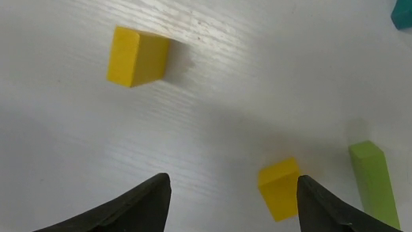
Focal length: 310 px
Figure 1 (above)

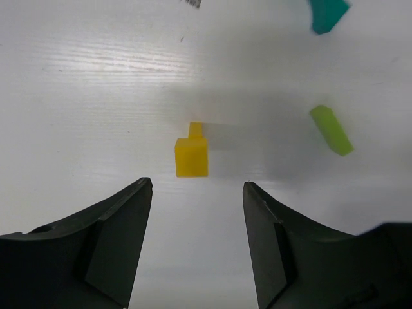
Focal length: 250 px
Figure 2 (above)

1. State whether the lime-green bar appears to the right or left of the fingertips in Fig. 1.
Right.
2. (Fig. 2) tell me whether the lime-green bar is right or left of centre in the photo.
Right.
